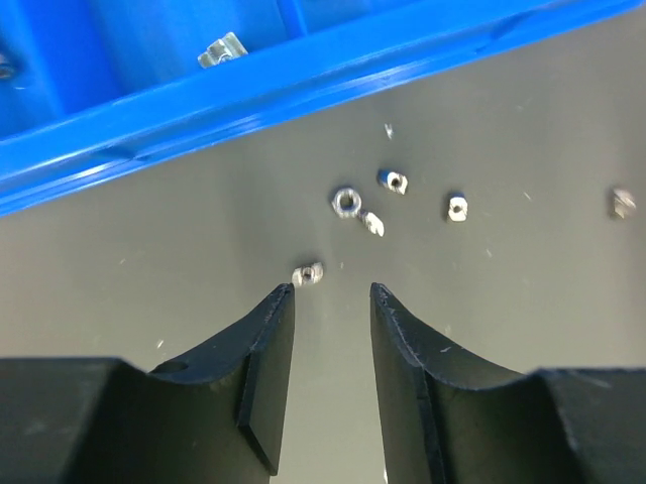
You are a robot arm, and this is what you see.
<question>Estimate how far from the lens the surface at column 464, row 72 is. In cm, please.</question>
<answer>18.9 centimetres</answer>
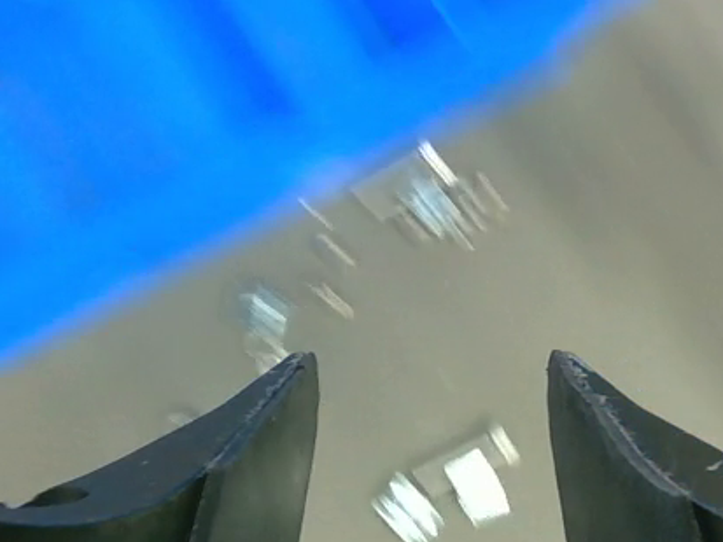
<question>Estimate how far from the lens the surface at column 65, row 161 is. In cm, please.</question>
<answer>32.9 centimetres</answer>
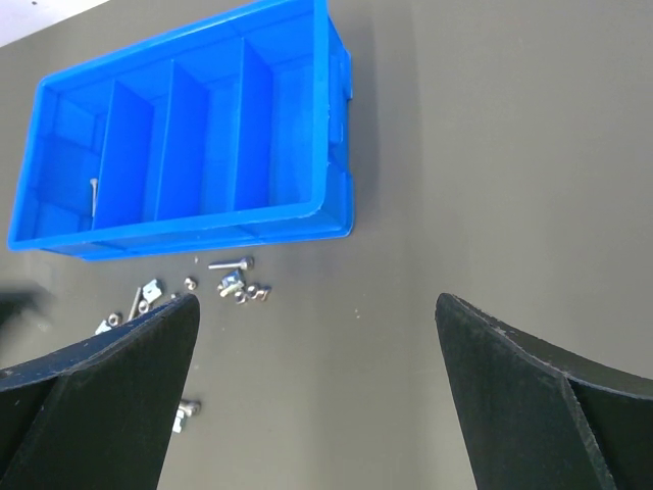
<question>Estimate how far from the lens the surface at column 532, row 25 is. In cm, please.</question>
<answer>33.5 centimetres</answer>
